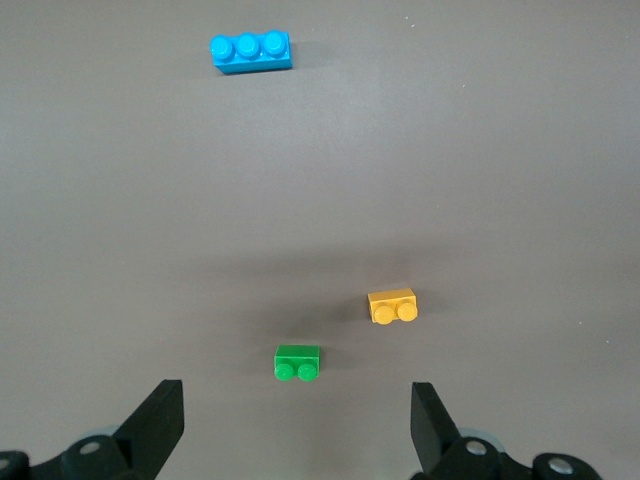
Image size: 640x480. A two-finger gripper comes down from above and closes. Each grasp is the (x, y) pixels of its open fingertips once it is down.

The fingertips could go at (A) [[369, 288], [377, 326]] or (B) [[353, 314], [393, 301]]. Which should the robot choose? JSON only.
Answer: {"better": "A", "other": "finger_hits_object"}

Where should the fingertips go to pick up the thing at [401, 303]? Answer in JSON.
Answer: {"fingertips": [[365, 310], [418, 301]]}

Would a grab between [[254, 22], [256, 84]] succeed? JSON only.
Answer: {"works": true}

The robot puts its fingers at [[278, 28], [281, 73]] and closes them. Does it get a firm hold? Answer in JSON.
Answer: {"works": true}

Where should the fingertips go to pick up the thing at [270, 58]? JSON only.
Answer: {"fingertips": [[251, 31], [255, 75]]}

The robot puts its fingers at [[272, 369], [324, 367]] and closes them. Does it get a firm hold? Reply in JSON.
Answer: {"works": true}

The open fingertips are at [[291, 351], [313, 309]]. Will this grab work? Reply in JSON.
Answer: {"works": false, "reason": "finger_hits_object"}

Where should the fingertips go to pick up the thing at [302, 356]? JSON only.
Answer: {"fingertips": [[293, 384], [301, 335]]}

